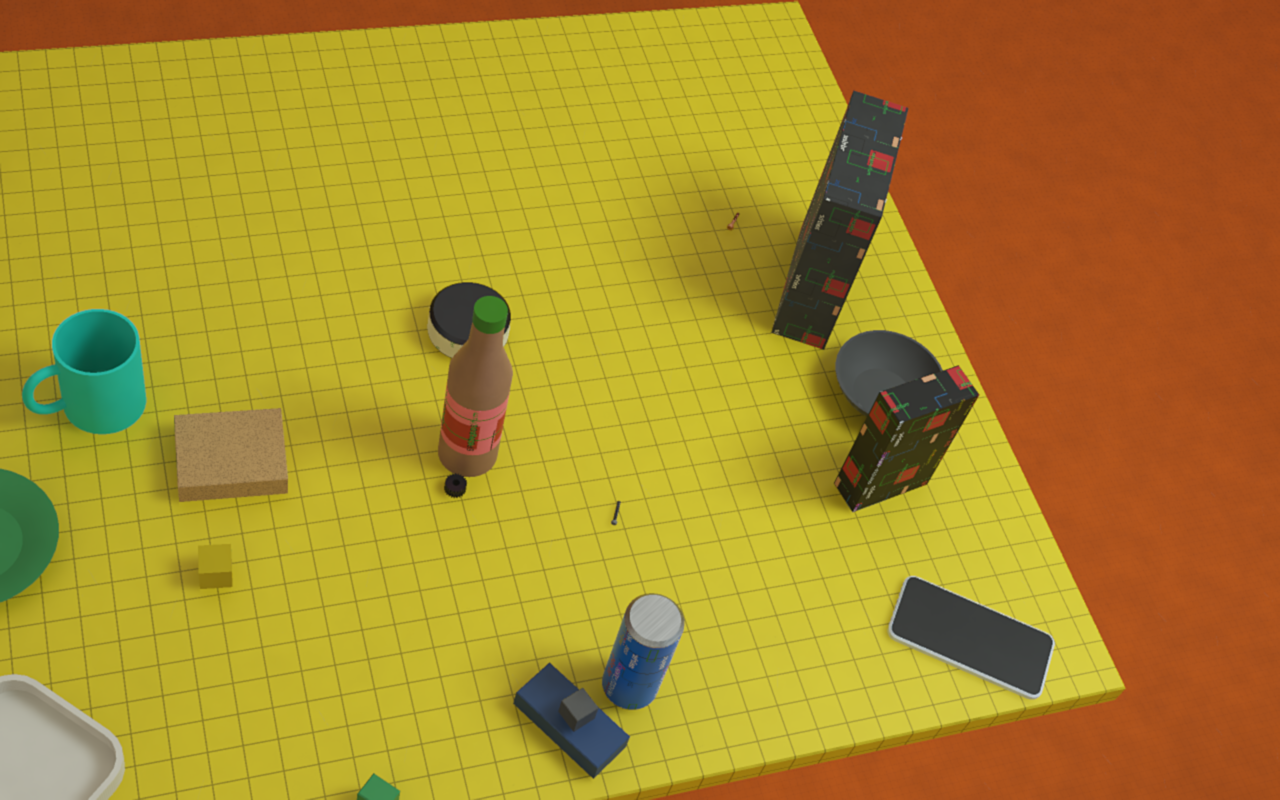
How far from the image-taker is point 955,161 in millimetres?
3243

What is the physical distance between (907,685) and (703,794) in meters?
0.867

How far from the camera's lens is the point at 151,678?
145.6 cm

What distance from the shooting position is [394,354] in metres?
1.705

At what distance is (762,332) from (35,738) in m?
0.846

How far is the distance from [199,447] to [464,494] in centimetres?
25.7

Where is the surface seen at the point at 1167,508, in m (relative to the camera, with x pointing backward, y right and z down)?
(-2.833, 0.906, 0.186)

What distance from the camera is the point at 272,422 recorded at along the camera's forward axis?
5.246ft

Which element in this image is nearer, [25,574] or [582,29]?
[25,574]

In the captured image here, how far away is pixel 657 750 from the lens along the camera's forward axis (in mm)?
1500

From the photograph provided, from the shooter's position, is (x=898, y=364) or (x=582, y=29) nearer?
(x=898, y=364)

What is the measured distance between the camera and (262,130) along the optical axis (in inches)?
72.90

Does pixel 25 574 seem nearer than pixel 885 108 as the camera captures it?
Yes

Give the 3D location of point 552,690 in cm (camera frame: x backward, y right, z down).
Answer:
(-148.8, -7.9, 26.2)

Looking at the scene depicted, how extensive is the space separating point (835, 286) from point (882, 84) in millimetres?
1717

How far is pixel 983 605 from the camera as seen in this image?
164.4 cm

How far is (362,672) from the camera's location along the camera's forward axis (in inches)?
58.82

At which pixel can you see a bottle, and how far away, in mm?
(477, 394), 1522 mm
